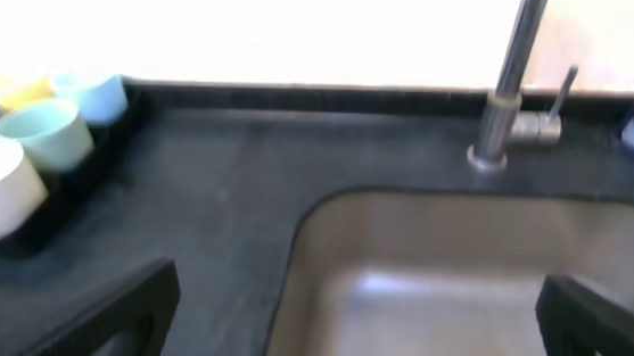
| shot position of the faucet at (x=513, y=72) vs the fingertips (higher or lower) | higher |
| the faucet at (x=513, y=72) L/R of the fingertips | right |
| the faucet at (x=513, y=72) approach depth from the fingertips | 319 millimetres |
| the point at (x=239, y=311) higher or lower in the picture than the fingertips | lower |
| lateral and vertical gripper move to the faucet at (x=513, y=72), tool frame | 159 millimetres right and 36 millimetres down |
